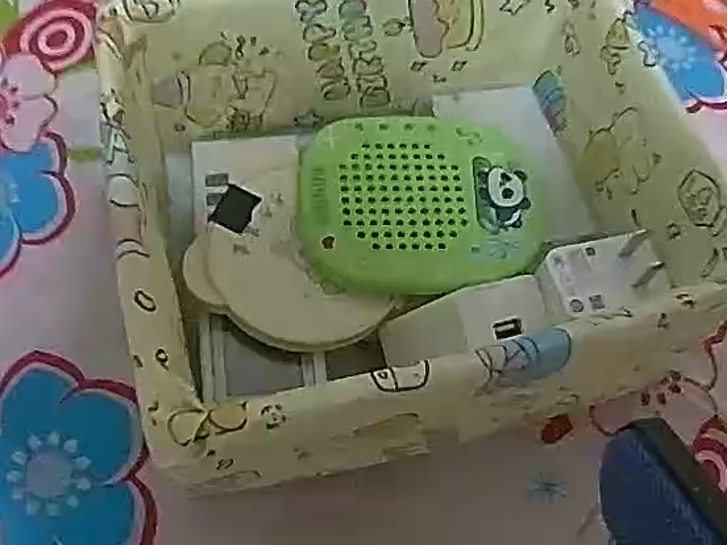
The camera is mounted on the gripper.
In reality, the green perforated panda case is 9 cm wide.
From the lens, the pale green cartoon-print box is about 30 cm away.
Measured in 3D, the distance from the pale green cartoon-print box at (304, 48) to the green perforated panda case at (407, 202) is 7 cm.
